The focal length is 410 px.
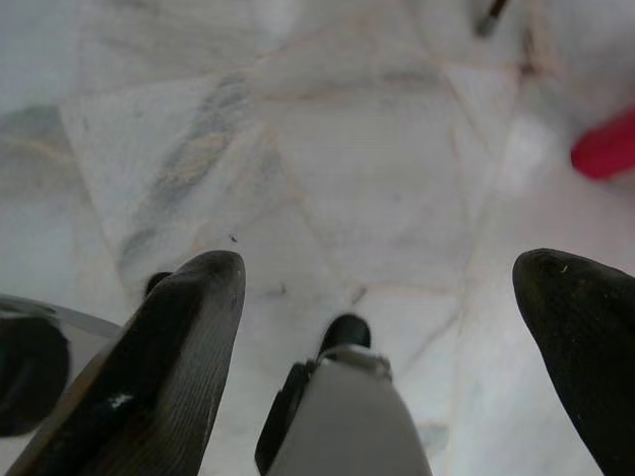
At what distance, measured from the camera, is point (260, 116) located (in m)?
0.676

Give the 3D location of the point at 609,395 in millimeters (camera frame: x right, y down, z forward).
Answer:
(49, 26, 69)

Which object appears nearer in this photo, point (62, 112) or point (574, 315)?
point (574, 315)

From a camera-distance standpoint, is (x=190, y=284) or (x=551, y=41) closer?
(x=190, y=284)

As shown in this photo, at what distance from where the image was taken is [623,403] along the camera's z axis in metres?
0.066

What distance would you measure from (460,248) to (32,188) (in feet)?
2.353

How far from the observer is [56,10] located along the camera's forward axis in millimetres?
733

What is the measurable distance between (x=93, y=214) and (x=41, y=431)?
28.29 inches

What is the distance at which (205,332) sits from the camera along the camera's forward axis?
0.242ft

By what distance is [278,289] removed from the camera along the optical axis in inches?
25.61

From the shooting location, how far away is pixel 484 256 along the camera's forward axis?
651 millimetres

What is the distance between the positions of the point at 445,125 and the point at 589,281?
25.45 inches

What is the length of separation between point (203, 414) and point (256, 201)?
60.1 centimetres

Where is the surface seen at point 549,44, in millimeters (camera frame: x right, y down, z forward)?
(387, -324, 684)

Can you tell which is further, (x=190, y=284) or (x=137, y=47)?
(x=137, y=47)

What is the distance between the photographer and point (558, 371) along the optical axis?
3.29 inches

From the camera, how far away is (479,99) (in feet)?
2.210

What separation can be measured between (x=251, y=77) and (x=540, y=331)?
677 millimetres

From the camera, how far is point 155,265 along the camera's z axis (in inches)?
26.37

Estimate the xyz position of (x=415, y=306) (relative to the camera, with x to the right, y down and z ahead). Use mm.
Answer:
(152, 106, 645)

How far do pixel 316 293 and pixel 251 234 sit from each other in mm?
139
